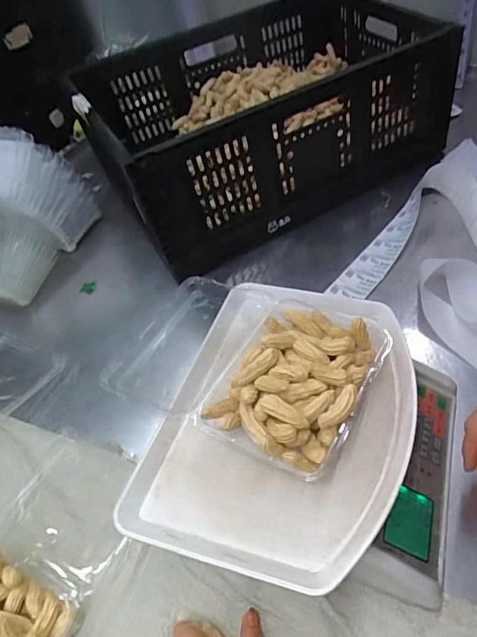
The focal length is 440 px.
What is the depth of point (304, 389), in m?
0.402
